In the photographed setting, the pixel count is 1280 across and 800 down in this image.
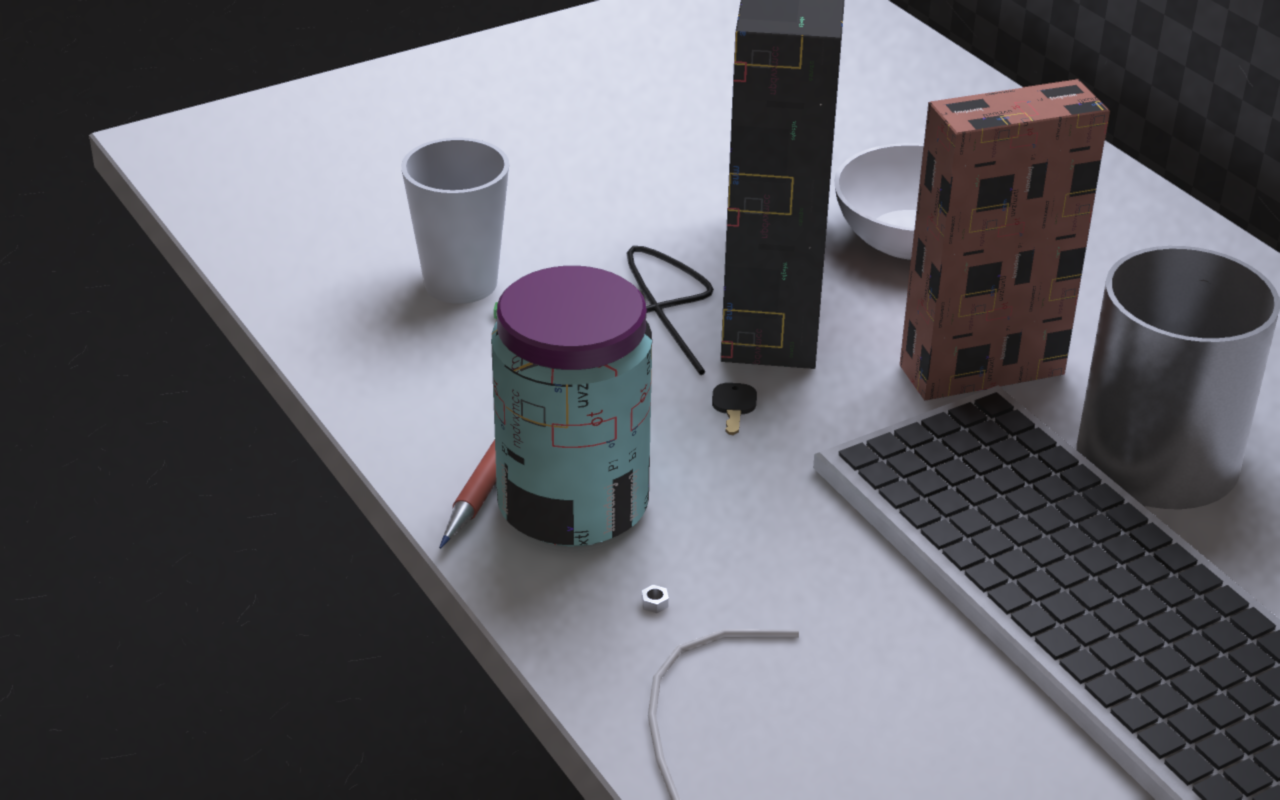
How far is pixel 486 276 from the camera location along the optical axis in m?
1.284

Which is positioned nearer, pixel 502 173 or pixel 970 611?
pixel 970 611

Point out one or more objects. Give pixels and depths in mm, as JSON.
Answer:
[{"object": "nut", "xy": [657, 594], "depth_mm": 1075}, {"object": "marker", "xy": [472, 494], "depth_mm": 1121}]

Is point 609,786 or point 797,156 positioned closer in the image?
point 609,786

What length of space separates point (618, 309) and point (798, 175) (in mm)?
166

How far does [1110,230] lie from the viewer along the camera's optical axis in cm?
136.7

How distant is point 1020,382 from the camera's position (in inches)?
48.41

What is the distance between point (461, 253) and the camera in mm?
1262

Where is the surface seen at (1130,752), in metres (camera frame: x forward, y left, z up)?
(0.976, -0.231, -0.166)

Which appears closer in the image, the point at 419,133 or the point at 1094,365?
the point at 1094,365

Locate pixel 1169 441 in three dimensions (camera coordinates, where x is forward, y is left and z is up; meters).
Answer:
(1.112, -0.285, -0.022)

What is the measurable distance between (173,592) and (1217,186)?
1164 mm

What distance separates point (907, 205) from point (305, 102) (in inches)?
17.41

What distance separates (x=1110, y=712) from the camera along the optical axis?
995mm

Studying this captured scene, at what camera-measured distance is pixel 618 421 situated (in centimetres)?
106.0

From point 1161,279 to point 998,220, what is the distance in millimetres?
97

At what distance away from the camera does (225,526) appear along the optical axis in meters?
2.211

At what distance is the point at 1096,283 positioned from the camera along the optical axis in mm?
1317
